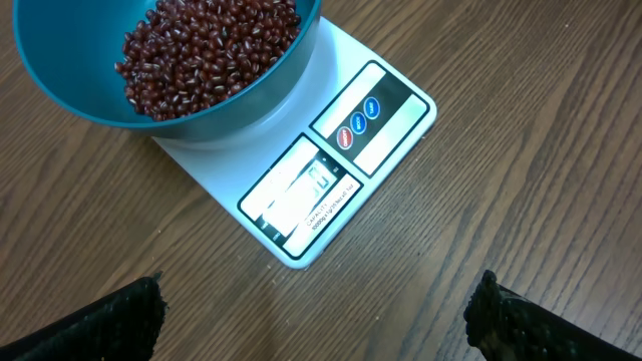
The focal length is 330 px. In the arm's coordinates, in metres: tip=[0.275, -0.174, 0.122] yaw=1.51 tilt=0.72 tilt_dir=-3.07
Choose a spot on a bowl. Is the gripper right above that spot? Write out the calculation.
Bowl: at (69, 95)
Where the gripper would land: (342, 280)
Gap right in the picture ≈ -0.135 m
Gap up in the picture ≈ 0.091 m
Picture right, in the arm's axes = (cos(yaw), sin(yaw)) = (cos(1.51), sin(1.51)) = (0.061, 0.998)
Picture up, in the arm's axes = (-sin(yaw), cos(yaw)) = (-0.998, 0.061)
Move = gap right × picture right + gap up × picture up = -0.135 × (0.061, 0.998) + 0.091 × (-0.998, 0.061) = (-0.099, -0.129) m
Target = tip + move = (0.275, -0.174) + (-0.099, -0.129) = (0.176, -0.303) m
Length of the move = √((-0.099)² + (-0.129)²) = 0.163 m
Lined up (within 0.02 m)? 0.163 ≥ 0.02, so no
